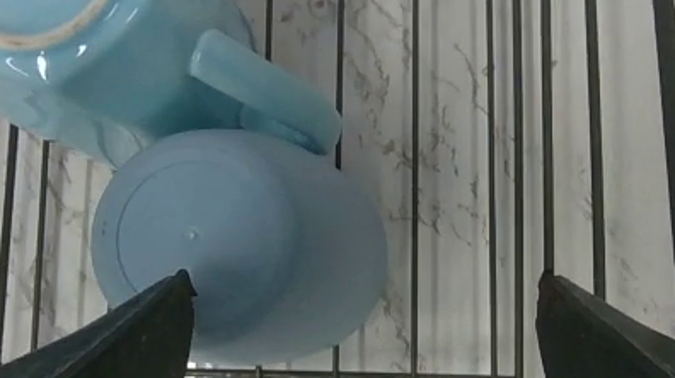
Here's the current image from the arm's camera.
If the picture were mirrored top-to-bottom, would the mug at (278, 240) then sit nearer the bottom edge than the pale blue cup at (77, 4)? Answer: no
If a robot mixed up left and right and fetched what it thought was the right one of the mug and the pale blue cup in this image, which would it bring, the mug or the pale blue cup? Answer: the pale blue cup
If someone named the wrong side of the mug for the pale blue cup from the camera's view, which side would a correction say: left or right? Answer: left
